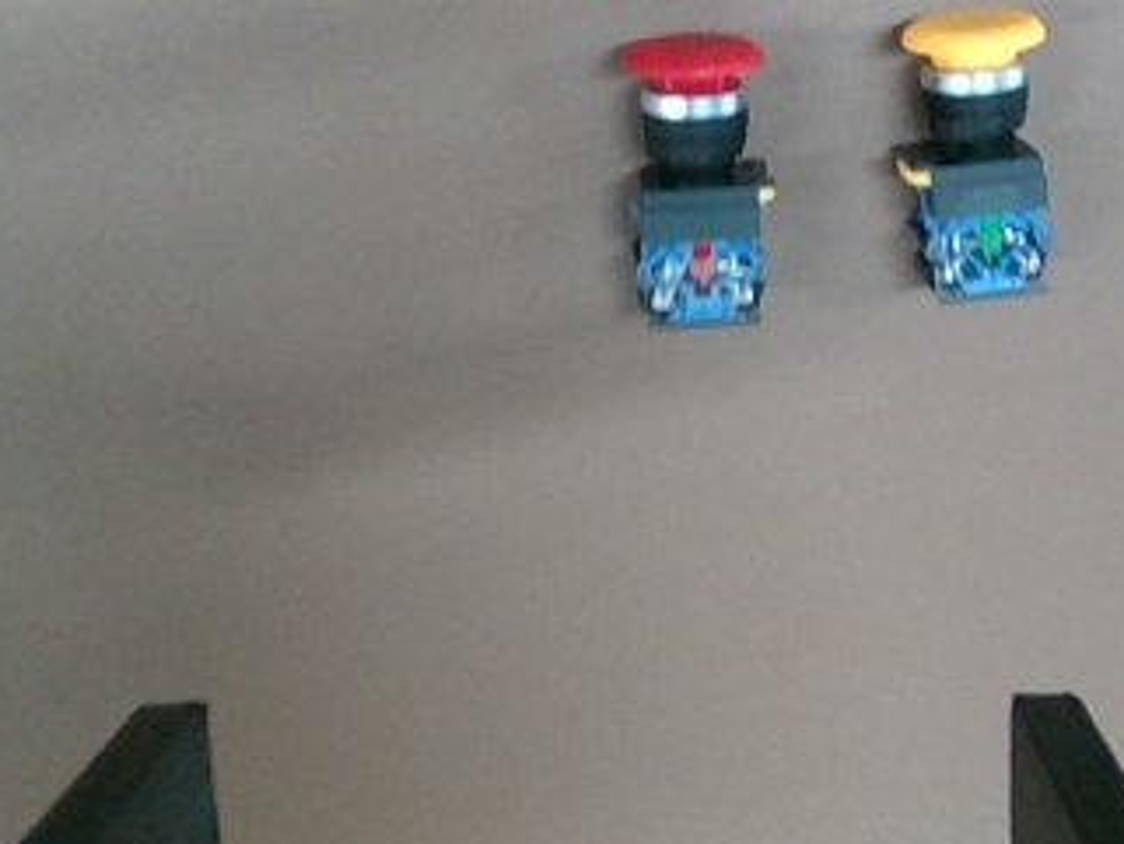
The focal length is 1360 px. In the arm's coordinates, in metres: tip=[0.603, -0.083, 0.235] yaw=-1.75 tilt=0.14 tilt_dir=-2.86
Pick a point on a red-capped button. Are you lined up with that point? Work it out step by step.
Red-capped button: at (695, 194)
Where the gripper would land: (603, 236)
Error right in the image ≈ 0.025 m
Error up in the image ≈ 0.018 m
Image right, in the arm's axes = (cos(yaw), sin(yaw)) = (cos(-1.75), sin(-1.75)) = (-0.178, -0.984)
Image up, in the arm's axes = (-sin(yaw), cos(yaw)) = (0.984, -0.178)
Move = error right * image right + error up * image up = 0.025 * (-0.178, -0.984) + 0.018 * (0.984, -0.178) = (0.013, -0.028) m
Target = tip + move = (0.603, -0.083) + (0.013, -0.028) = (0.616, -0.111) m
Distance to move = sqrt(0.013^2 + (-0.028)^2) = 0.031 m
Lined up (within 0.02 m)? 0.031 >= 0.02, so no
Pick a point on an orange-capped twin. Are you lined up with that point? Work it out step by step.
Orange-capped twin: at (978, 173)
Where the gripper would land: (603, 236)
Error right in the image ≈ 0.104 m
Error up in the image ≈ 0.022 m
Image right, in the arm's axes = (cos(yaw), sin(yaw)) = (cos(-1.75), sin(-1.75)) = (-0.178, -0.984)
Image up, in the arm's axes = (-sin(yaw), cos(yaw)) = (0.984, -0.178)
Move = error right * image right + error up * image up = 0.104 * (-0.178, -0.984) + 0.022 * (0.984, -0.178) = (0.003, -0.106) m
Target = tip + move = (0.603, -0.083) + (0.003, -0.106) = (0.606, -0.189) m
Distance to move = sqrt(0.003^2 + (-0.106)^2) = 0.106 m
Lined up (within 0.02 m)? 0.106 >= 0.02, so no
